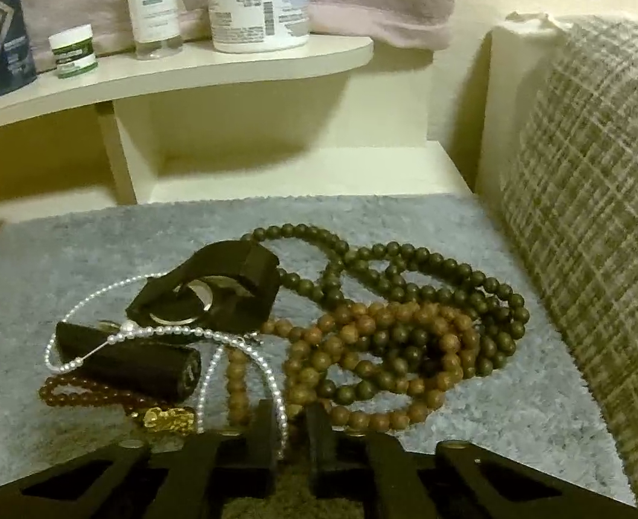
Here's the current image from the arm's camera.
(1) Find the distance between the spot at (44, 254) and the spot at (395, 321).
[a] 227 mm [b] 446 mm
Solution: a
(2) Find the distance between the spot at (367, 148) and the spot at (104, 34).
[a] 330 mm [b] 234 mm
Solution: b
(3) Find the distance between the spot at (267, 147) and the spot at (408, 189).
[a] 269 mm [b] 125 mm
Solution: b
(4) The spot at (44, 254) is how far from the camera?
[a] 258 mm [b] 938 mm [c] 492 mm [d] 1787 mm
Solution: a
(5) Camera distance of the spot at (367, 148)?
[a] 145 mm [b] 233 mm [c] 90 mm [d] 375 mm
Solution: d
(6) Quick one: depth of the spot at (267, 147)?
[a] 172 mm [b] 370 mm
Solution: b
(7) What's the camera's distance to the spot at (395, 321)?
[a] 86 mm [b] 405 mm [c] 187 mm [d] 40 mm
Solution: c
